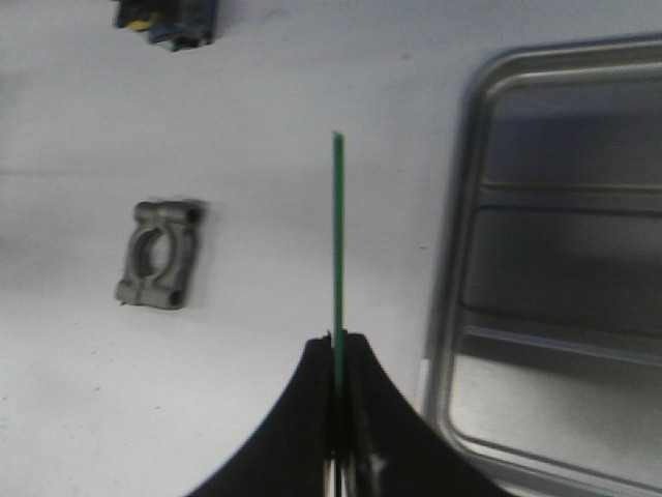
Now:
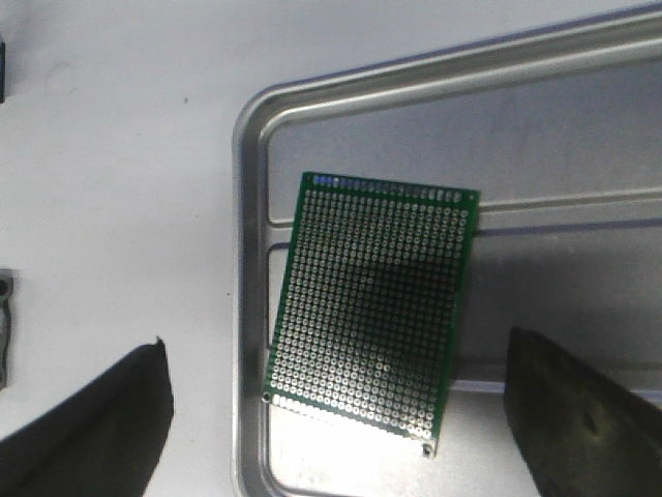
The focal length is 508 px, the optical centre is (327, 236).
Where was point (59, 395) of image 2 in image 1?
[237, 317]
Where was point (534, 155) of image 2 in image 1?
out of view
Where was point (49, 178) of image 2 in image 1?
[250, 118]
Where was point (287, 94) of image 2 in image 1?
[530, 58]
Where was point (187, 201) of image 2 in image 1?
[392, 154]
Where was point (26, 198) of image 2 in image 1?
[225, 134]
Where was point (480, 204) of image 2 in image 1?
out of view
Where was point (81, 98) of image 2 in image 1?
[292, 46]
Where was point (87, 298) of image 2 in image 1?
[276, 233]
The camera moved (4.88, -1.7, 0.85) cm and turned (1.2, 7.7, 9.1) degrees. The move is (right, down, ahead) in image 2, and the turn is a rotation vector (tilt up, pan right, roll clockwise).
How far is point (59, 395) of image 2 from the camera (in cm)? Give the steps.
In image 1: (237, 317)
Lens distortion: small
Without the rotation = (237, 317) rotated by (-1.2, -7.7, -9.1) degrees = (180, 350)
Disparity in x = 180 − 59 = 121 px
Pixels from centre = 180 − 327 = -147 px
Depth = (focal length × move right − pixels from centre × move ahead) ÷ disparity = (508 × 4.88 − (-147) × 0.85) ÷ 121 = (2479.04 − (-124.95)) ÷ 121 = 2603.99 ÷ 121 = 21.5 cm
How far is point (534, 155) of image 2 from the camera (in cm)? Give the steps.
In image 1: out of view, so can't triangulate
Estimated depth ≈ 14.9 cm
